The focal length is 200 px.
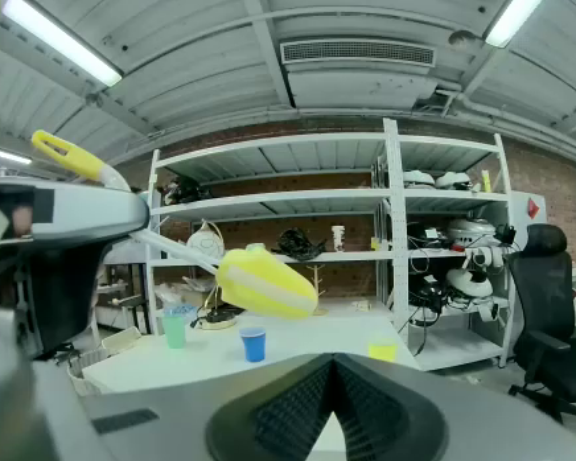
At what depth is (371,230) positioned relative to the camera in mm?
1885

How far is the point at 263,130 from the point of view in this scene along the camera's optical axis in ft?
7.69

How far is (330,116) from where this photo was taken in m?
2.12

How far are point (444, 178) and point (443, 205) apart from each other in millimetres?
311

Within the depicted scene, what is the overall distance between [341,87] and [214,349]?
2.23m

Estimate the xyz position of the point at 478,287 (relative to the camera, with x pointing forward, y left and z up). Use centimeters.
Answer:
(100.6, -139.5, -39.2)

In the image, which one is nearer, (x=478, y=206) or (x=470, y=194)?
(x=470, y=194)

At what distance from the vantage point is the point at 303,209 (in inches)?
75.37

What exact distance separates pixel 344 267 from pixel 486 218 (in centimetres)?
151.3

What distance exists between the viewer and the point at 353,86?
5.522 feet

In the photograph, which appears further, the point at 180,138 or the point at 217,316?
the point at 180,138

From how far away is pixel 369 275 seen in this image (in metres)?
1.84

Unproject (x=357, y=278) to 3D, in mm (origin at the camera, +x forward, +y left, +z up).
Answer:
(1874, -687, -475)

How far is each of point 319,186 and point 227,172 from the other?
95.3 centimetres

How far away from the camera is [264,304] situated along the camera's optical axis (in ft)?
0.57

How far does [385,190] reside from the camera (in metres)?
1.26

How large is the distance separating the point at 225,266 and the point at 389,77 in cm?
217.1

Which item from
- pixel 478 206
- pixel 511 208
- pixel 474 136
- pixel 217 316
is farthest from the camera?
pixel 474 136

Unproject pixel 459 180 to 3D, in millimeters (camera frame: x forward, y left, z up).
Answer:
(1204, -1311, 451)

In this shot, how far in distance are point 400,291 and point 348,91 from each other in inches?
76.07

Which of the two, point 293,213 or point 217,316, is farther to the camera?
point 293,213

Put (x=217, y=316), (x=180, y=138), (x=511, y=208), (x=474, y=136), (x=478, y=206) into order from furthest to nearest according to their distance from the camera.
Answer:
(x=180, y=138)
(x=474, y=136)
(x=478, y=206)
(x=511, y=208)
(x=217, y=316)

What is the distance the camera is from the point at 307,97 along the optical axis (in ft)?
6.31
